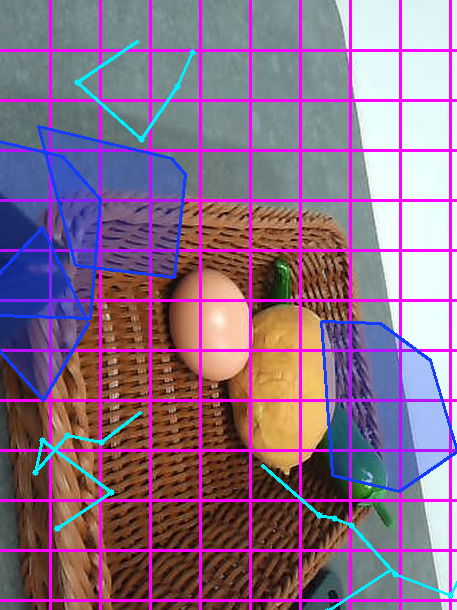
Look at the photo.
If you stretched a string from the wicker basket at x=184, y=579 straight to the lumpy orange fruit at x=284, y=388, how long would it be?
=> roughly 4.3 inches
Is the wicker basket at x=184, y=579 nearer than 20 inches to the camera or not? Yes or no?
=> yes
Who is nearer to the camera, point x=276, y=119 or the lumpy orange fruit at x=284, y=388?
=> the lumpy orange fruit at x=284, y=388
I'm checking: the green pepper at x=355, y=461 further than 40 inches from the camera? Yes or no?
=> no
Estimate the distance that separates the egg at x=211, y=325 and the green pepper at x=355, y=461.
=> roughly 5.8 inches
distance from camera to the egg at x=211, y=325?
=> roughly 12.2 inches
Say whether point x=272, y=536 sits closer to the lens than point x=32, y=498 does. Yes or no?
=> no
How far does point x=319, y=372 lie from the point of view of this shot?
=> roughly 13.9 inches
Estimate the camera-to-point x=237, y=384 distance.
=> roughly 13.9 inches
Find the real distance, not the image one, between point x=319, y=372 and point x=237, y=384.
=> roughly 1.9 inches
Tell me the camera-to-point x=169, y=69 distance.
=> roughly 14.9 inches
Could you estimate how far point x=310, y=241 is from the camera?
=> roughly 16.5 inches
